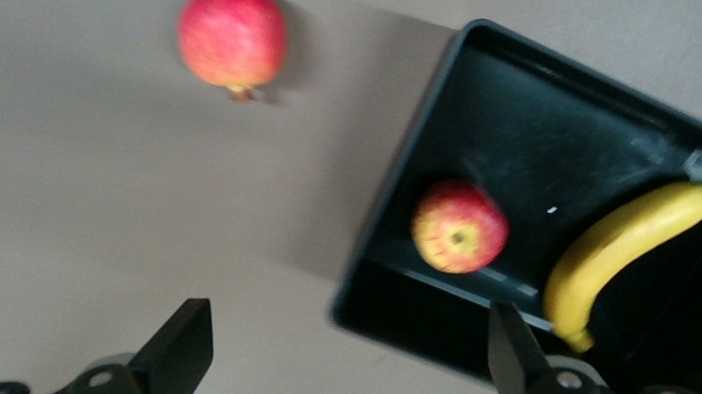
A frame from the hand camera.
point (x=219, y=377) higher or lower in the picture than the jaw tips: lower
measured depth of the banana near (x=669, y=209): 383 mm
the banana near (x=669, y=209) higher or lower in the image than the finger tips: higher
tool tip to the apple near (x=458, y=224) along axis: 196 mm
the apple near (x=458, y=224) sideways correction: 70 mm to the right
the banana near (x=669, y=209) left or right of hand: right
